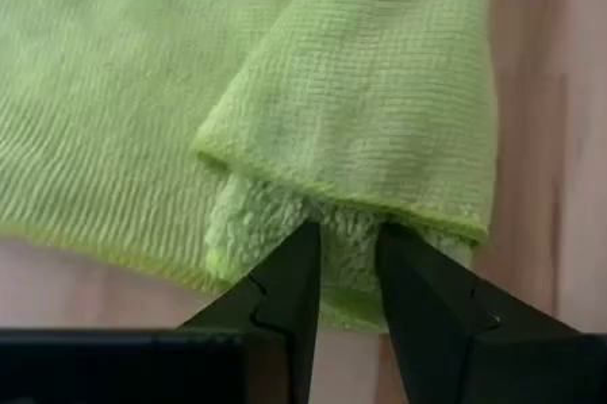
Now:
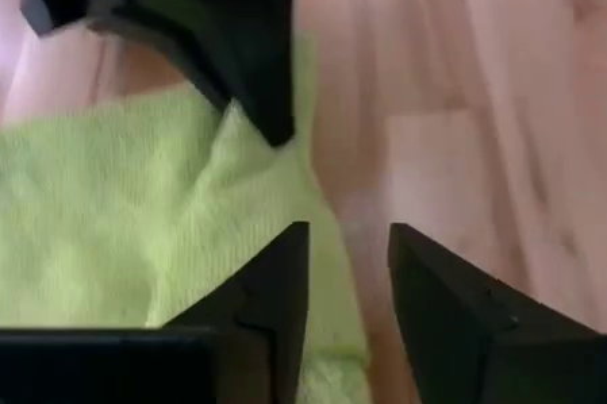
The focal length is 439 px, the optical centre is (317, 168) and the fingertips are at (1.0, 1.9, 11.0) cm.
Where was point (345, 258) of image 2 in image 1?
[493, 98]
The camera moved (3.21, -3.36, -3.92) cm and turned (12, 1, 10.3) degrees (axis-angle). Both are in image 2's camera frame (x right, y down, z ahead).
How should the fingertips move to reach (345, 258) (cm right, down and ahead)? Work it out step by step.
Match in image 1: (493, 98)
Lens distortion: small
Corrected for the turn = (493, 98) rotated by (-12, -1, -10.3) degrees = (474, 161)
Disparity in x = 474 - 345 = 129 px
Pixels from centre = 474 - 317 = 157 px
Depth = (focal length * move right - pixels from centre * move ahead) / disparity = (439 * 3.21 - 157 * (-3.92)) / 129 = (1409.19 - (-615.44)) / 129 = 2024.63 / 129 = 15.7 cm
Right of the camera = (x - centre x) * depth / focal length = (345 - 317) * 15.7 / 439 = 1.0 cm
Down from the camera = (y - centre y) * depth / focal length = (258 - 168) * 15.7 / 439 = 3.2 cm
Offset = (right, down, depth) - fingertips = (1.0, 3.2, 15.7) - (1.0, 1.9, 11.0) = (0.0, 1.3, 4.7) cm
Between the fingers? no
